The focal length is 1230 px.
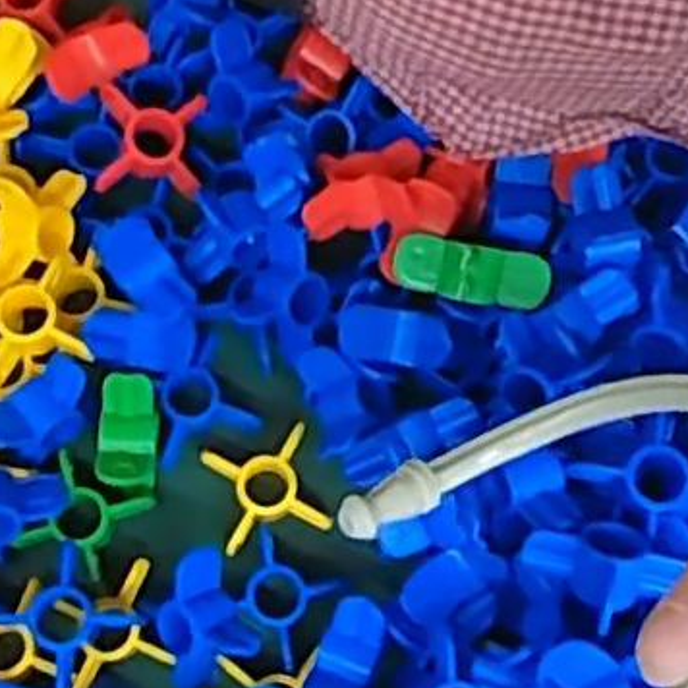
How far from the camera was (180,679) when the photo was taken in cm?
43.9

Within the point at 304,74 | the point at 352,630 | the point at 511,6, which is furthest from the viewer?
the point at 304,74

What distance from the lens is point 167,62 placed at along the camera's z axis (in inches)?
19.77

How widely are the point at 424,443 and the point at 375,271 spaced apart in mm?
70

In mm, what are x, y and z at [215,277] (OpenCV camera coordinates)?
(-50, -26, 475)

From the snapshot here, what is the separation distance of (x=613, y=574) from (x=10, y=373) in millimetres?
231

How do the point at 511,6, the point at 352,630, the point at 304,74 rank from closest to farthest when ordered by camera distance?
1. the point at 511,6
2. the point at 352,630
3. the point at 304,74

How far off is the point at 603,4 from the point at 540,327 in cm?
11.8

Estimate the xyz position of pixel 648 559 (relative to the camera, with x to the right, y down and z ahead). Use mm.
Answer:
(97, 69, 395)

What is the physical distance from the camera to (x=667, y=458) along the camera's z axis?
0.42 meters

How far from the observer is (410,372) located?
46.5cm

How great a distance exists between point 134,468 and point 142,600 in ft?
0.17

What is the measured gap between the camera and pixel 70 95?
1.606 ft

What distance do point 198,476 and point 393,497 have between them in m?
0.12

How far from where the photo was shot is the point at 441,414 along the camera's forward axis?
0.45 metres

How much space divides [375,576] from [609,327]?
0.13 meters

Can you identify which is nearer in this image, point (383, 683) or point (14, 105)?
point (383, 683)

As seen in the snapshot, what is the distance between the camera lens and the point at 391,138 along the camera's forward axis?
0.49m

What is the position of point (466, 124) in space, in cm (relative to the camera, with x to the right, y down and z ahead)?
(4.4, -7.8, 44.5)

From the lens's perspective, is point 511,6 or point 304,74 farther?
point 304,74

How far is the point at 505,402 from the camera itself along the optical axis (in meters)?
0.44

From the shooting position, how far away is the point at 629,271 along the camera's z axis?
1.475 feet
